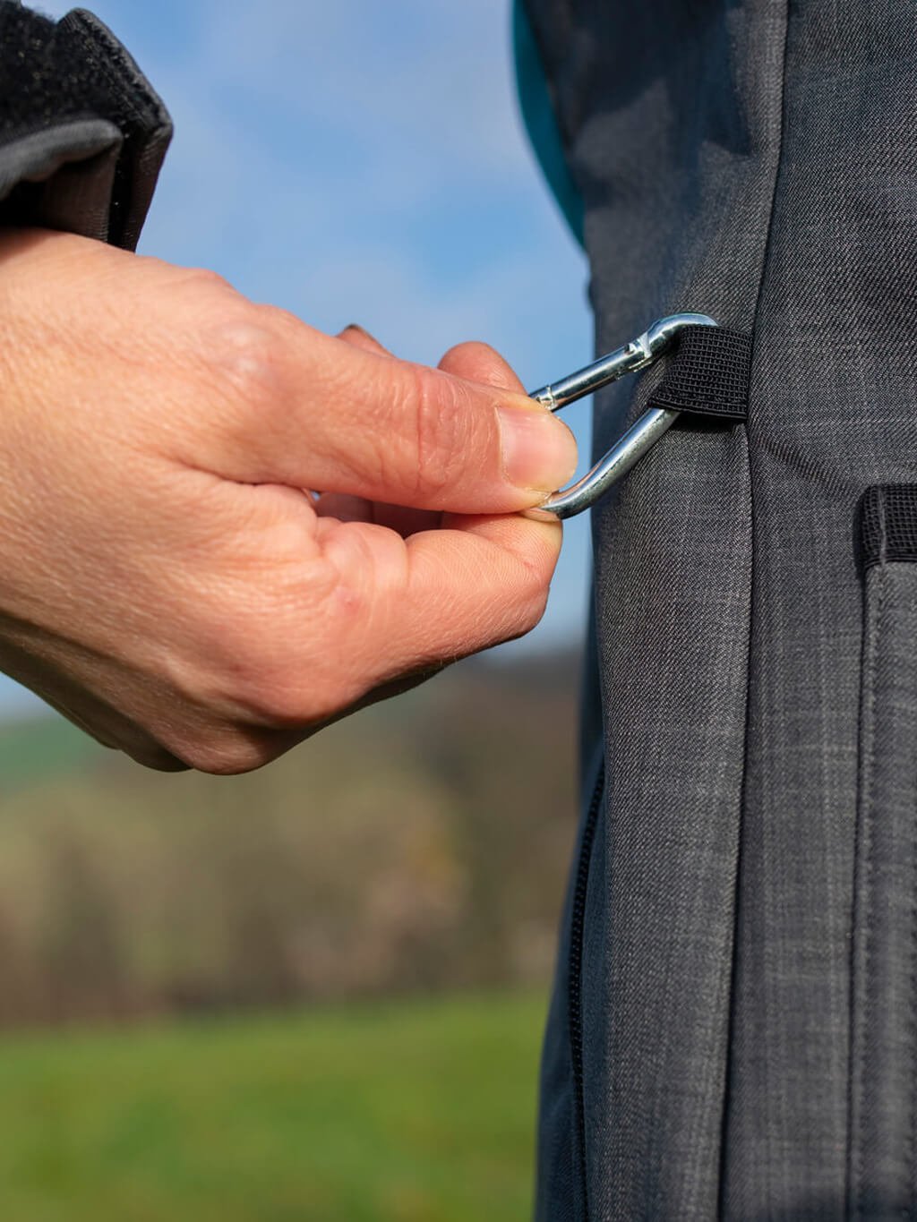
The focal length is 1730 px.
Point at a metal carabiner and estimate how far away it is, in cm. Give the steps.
Pixel: (638, 431)
Opposite edges: (561, 517), (672, 314)
Apparent size = sqrt((672 - 561)^2 + (517 - 314)^2) = 231 px
True size ≈ 3.7 cm
Distance = focal length * true size / apparent size = 1730 * 3.7 / 231 = 27.7 cm
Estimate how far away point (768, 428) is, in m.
0.265
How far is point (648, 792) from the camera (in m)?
0.261
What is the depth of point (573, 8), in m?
0.335
